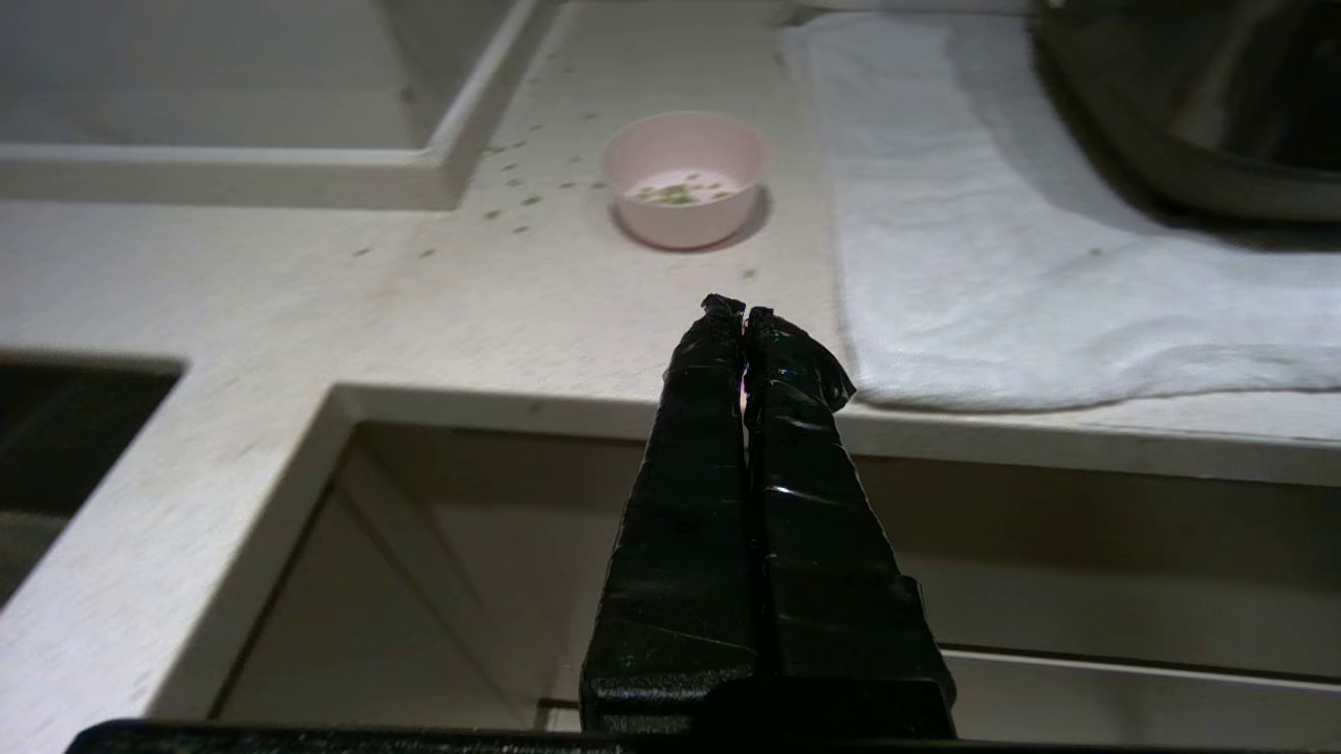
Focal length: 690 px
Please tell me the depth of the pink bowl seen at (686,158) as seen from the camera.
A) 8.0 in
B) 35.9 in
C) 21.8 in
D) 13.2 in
C

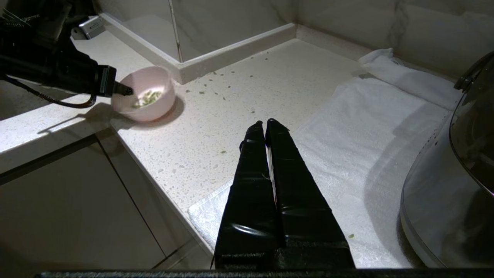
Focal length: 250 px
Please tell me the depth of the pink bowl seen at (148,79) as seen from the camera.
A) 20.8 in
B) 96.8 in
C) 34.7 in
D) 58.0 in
A

